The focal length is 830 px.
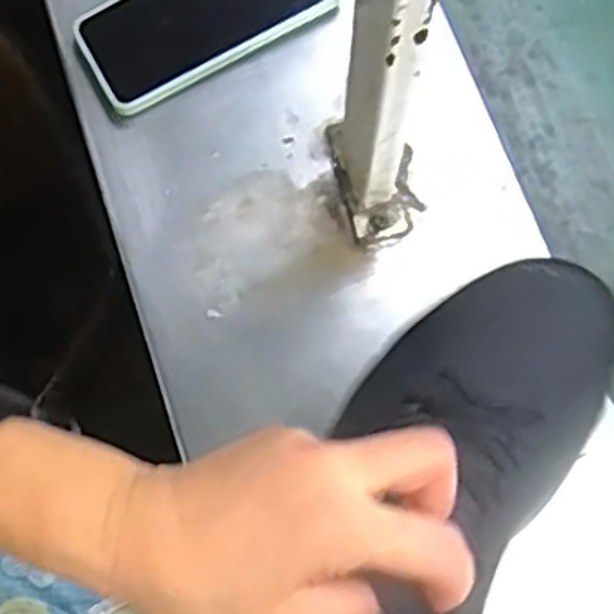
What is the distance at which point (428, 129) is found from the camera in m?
0.524

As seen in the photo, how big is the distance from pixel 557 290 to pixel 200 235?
0.687ft

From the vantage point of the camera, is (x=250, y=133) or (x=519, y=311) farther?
(x=250, y=133)

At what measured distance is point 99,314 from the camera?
65.6 cm

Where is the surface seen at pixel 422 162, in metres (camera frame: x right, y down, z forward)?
(0.067, -0.084, 0.521)

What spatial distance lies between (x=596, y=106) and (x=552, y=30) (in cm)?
6.0

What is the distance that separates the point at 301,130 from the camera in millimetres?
531

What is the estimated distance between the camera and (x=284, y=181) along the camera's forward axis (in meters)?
0.521

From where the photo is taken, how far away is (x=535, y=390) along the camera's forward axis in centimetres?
38.4

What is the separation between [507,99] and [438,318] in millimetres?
192

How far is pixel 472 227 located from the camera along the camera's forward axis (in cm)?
51.3

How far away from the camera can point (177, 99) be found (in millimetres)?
543

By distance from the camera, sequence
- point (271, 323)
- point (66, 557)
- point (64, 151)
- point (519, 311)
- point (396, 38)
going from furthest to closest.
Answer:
point (64, 151) → point (271, 323) → point (519, 311) → point (396, 38) → point (66, 557)

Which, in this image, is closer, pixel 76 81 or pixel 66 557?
pixel 66 557

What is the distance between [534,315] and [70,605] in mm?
283

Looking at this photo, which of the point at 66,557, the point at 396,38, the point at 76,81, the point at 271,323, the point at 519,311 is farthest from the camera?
the point at 76,81

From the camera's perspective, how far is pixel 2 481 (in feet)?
0.868

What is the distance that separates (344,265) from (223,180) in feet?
0.304

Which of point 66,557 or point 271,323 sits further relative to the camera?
point 271,323

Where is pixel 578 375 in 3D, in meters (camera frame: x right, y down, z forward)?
(0.122, 0.033, 0.391)

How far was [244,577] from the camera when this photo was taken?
26.0 centimetres

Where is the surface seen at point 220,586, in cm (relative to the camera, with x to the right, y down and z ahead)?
(-2.8, 9.1, 26.0)

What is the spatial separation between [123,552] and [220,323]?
0.242 metres
